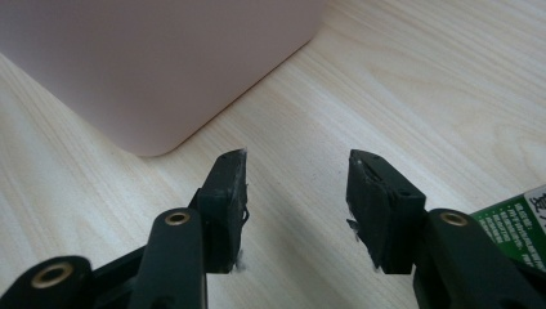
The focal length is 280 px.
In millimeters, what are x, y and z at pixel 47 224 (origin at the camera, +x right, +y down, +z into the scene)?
(-109, 34, 135)

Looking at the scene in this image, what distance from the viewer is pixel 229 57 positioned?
0.429 feet

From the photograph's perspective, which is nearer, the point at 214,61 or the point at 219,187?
the point at 219,187

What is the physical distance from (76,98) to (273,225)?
94 mm

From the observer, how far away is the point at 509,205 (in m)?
0.10

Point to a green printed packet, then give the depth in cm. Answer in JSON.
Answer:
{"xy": [514, 225], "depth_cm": 10.3}

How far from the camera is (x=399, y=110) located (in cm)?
15.8

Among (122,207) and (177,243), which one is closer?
(177,243)

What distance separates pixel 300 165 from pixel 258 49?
63 millimetres

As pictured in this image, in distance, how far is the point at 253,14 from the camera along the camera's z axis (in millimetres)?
123

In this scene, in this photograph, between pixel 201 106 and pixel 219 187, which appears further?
pixel 201 106

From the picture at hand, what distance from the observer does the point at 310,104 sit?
0.16 meters

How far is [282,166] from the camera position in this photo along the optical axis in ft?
0.47

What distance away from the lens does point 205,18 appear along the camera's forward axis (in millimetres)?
105

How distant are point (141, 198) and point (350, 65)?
0.14 meters

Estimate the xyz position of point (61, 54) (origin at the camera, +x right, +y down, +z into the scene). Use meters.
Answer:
(-0.062, -0.029, 0.081)

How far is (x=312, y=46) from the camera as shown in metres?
0.18

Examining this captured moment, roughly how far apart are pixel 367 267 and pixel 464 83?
12.4cm
